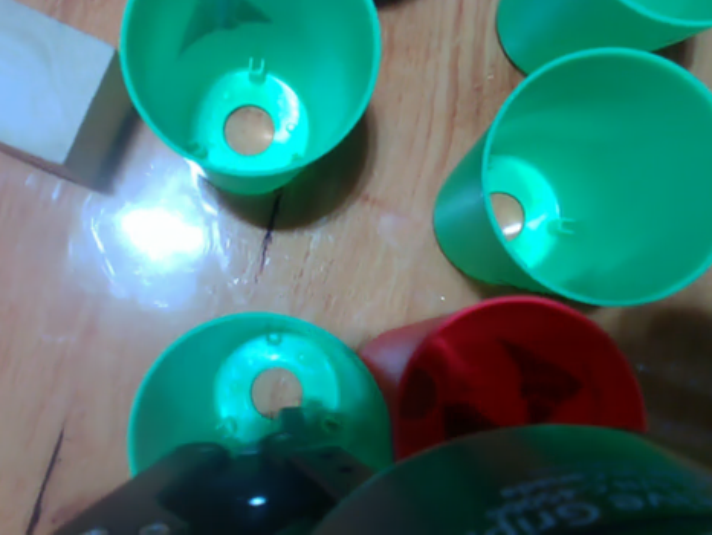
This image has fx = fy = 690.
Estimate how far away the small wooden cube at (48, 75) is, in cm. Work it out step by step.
Real size ~ 4.8 cm
Edge pixels: (13, 153), (70, 28)
Apparent size = sqrt((70 - 13)**2 + (153 - 28)**2) = 137 px
Depth = focal length * real size / apparent size = 690 * 4.8 / 137 = 24.2 cm
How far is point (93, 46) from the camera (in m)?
0.244
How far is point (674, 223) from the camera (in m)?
0.226
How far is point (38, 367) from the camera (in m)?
0.292
